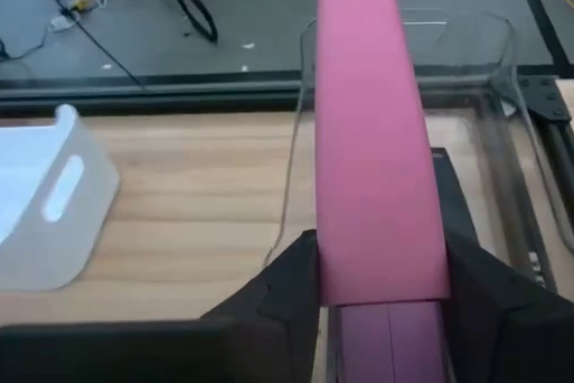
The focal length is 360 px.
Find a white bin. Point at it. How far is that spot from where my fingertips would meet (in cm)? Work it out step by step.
Where the fingertips would meet: at (376, 245), depth ≈ 10.9 cm
White bin: at (50, 171), depth ≈ 26.6 cm
Ahead = object depth − fingertip depth = 26.6 − 10.9 = 15.7 cm
Right of the fingertips ≈ -22.5 cm
Down from the fingertips ≈ -2.7 cm
Total distance = √(ahead² + right² + down²) = √(15.7² + (-22.5)² + (-2.7)²) = 27.6 cm
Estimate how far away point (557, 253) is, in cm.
28.7
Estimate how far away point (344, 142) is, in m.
0.101
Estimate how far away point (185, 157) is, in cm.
37.1
